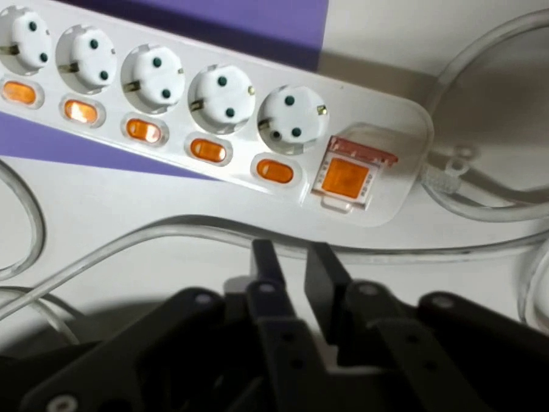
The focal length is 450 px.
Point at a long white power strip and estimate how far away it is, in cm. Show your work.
Pixel: (289, 132)
Endpoints: (150, 157), (185, 37)
Span in the image = sqrt((185 - 150)^2 + (157 - 37)^2) = 125 px
Physical span ≈ 7.3 cm
Distance from the camera = focal length * physical span / span in the image = 450 * 7.3 / 125 = 26.3 cm
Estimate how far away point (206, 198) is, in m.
0.321
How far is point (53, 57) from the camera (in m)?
0.267
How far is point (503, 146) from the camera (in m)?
0.270
